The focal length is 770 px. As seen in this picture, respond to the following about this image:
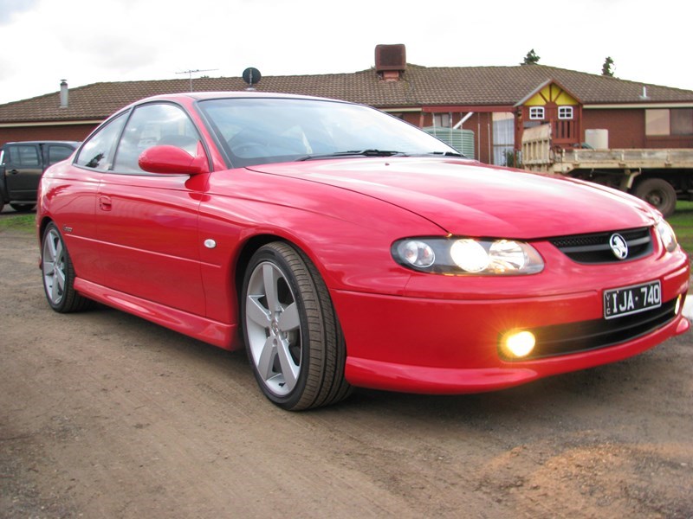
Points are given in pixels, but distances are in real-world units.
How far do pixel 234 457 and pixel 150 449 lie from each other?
342 millimetres

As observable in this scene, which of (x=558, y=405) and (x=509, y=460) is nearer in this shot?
(x=509, y=460)

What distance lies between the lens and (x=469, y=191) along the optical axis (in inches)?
123

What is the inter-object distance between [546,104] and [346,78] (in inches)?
449

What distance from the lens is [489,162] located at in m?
26.6

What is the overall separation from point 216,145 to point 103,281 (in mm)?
1454

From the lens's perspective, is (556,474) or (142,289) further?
(142,289)

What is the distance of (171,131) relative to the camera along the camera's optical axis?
4.27 metres

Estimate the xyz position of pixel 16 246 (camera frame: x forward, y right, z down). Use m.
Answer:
(10.66, -4.55, -0.19)

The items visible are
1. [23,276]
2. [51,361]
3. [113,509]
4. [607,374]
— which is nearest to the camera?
[113,509]

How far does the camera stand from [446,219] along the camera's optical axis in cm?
283

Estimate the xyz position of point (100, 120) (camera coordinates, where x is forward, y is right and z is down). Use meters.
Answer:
(34.72, -11.08, -6.25)

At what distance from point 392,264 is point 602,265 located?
809 millimetres

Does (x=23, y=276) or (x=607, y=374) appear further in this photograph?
(x=23, y=276)

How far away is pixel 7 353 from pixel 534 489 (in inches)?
127

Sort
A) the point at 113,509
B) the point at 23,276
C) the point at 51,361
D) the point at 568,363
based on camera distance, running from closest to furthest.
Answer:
1. the point at 113,509
2. the point at 568,363
3. the point at 51,361
4. the point at 23,276

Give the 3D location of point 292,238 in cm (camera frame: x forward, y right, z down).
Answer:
(312, -22, -9)

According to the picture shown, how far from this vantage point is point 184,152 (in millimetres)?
3779

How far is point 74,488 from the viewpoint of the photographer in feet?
8.36

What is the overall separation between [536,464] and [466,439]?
328mm

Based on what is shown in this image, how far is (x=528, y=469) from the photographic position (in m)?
2.54

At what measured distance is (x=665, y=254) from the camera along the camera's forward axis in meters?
3.31

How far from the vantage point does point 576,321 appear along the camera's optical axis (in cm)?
282
